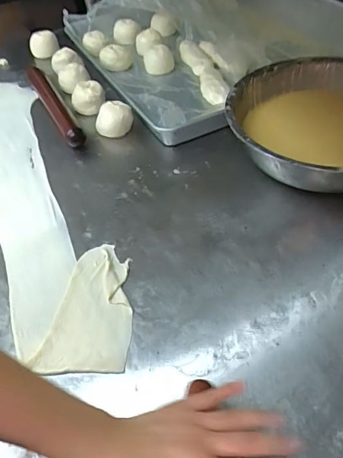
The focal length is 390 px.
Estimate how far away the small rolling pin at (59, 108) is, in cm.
82.2
